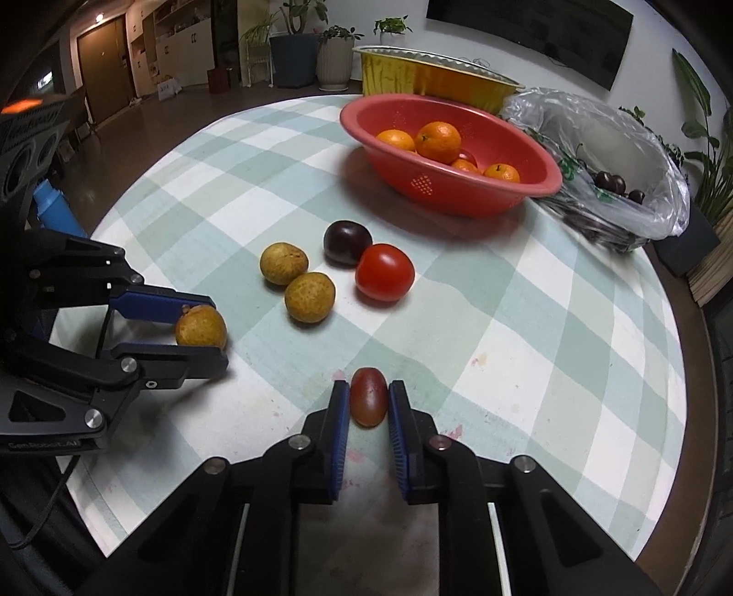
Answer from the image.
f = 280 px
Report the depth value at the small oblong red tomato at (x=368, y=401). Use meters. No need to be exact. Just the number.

0.12

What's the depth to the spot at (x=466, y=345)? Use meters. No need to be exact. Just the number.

0.15

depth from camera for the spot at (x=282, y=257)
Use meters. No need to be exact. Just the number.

0.14

